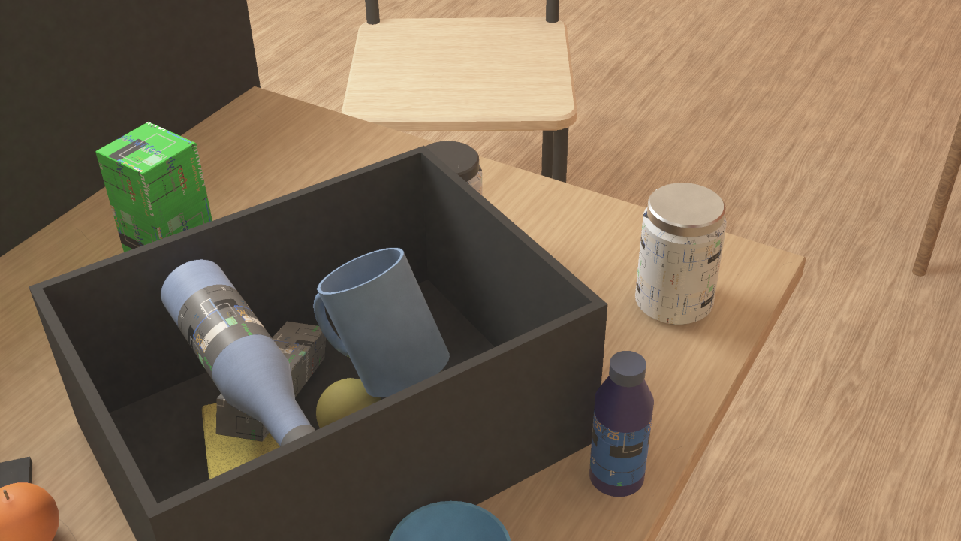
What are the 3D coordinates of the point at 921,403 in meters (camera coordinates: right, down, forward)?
(0.834, 0.252, 2.037)

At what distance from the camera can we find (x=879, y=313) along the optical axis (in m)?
2.237

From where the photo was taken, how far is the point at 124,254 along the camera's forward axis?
3.176 ft

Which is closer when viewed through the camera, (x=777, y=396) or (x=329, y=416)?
(x=329, y=416)

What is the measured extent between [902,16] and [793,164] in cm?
95.8

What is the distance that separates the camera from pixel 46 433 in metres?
1.030

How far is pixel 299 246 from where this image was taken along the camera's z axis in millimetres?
1069

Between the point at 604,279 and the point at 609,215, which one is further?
the point at 609,215

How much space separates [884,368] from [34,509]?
1683 mm

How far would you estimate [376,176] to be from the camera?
3.532 ft

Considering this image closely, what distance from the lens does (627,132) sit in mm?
2799

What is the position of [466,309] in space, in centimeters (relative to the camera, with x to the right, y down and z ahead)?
(-1.5, 4.2, 113.8)

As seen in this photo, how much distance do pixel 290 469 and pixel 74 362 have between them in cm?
20.9

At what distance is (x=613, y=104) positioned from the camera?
2.909m

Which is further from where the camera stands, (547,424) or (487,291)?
(487,291)

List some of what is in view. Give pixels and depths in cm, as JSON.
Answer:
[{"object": "jar", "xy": [680, 253], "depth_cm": 107.2}]

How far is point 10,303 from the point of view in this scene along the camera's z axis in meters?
1.179

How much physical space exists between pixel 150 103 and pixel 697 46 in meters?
2.124
